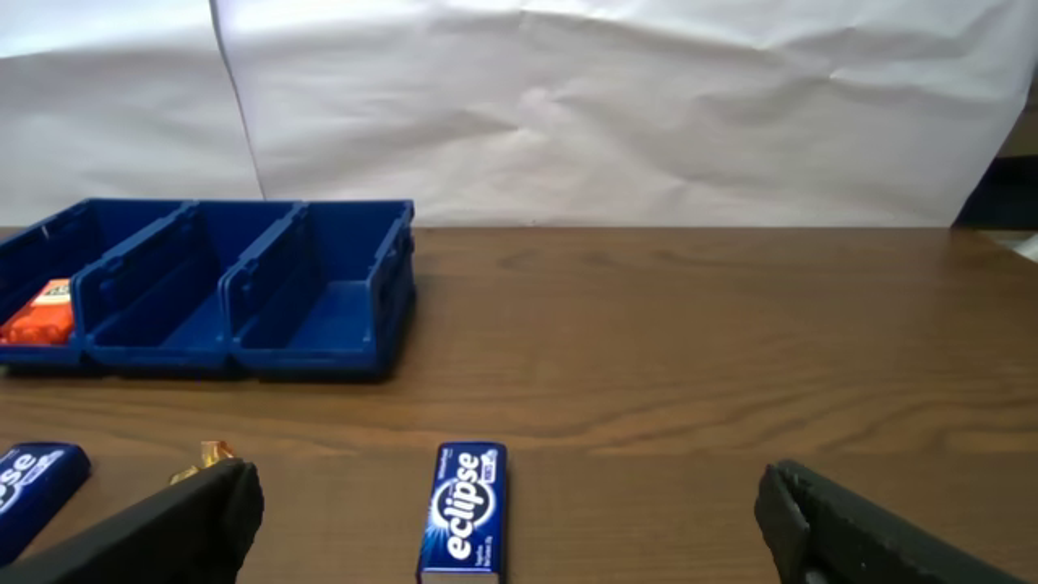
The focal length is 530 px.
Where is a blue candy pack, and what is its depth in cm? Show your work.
Position in the image: (463, 544)
Endpoints: (429, 511), (503, 514)
Size in pixels = sqrt((503 - 429)^2 + (514 - 511)^2) = 74 px
Real size ≈ 3.6 cm
Depth = focal length * real size / size in pixels = 530 * 3.6 / 74 = 25.8 cm
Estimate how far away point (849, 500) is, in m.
0.08
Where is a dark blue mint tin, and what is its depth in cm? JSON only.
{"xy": [44, 468], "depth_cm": 28.3}
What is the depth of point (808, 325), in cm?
44.3
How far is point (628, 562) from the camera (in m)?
0.26
